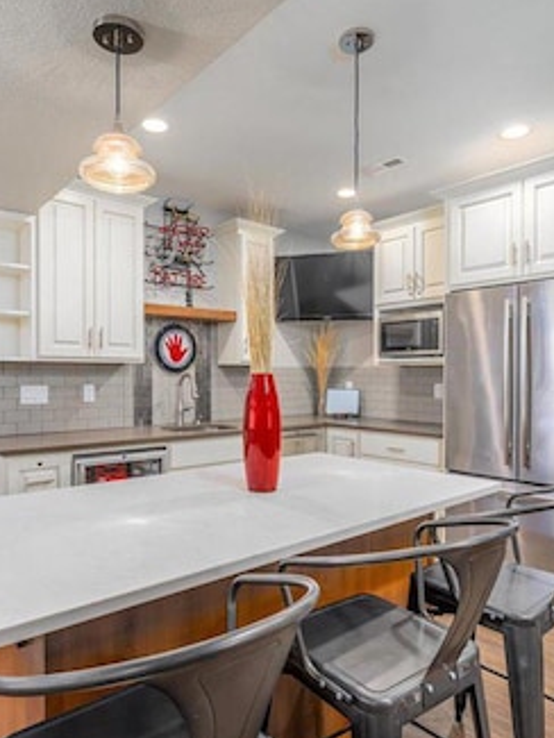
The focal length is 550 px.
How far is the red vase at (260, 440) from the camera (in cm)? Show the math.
Edges: (262, 372), (262, 493)
True size ≈ 36.7 cm
Apparent size = 493 − 372 = 121 px
Depth = focal length × true size ÷ apparent size = 550 × 36.7 ÷ 121 = 166.8 cm
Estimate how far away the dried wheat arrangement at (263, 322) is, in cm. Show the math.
Edges: (263, 257), (258, 374)
True size ≈ 36.4 cm
Apparent size = √((263 − 258)² + (374 − 257)²) = 117 px
Depth = focal length × true size ÷ apparent size = 550 × 36.4 ÷ 117 = 171.1 cm
